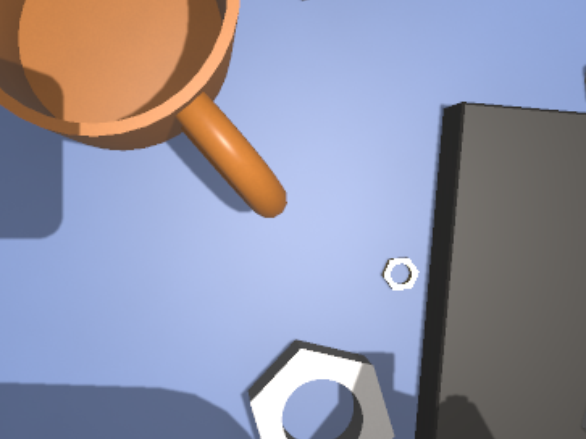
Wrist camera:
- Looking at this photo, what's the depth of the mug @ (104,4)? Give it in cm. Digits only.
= 32.9
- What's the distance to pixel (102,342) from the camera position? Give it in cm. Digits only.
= 33.6
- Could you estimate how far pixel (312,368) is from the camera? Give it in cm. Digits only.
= 32.1
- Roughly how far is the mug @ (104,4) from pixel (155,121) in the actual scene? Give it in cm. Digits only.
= 9.5
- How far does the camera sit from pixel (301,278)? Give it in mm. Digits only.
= 341
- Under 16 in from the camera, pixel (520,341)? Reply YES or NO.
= YES
